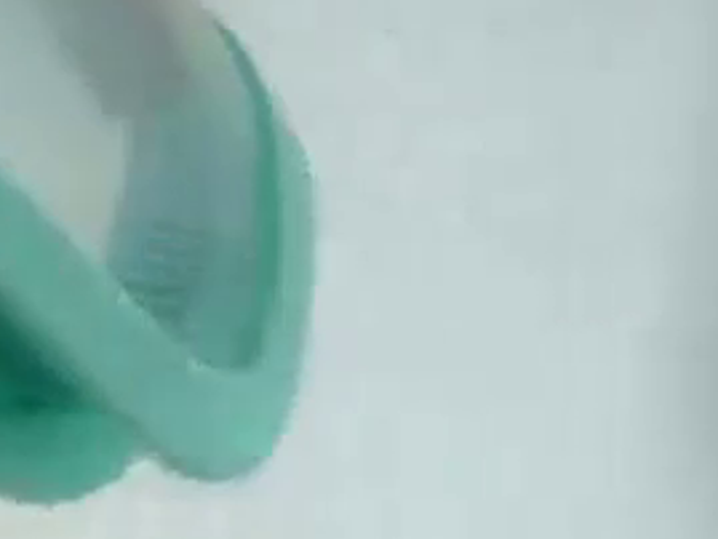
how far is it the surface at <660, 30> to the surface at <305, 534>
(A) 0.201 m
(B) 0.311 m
A
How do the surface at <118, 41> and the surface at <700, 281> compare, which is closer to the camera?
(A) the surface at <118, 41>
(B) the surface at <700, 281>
A
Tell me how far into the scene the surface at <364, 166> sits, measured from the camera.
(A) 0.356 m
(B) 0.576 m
A
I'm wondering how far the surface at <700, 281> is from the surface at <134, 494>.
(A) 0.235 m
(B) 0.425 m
A
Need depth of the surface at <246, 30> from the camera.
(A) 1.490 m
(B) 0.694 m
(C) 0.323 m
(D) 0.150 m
C
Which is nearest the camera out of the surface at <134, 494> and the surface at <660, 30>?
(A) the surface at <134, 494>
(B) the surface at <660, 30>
A
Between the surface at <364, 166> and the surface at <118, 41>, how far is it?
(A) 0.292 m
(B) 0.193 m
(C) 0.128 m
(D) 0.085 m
D
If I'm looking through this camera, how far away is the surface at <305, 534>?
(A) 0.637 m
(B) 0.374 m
B
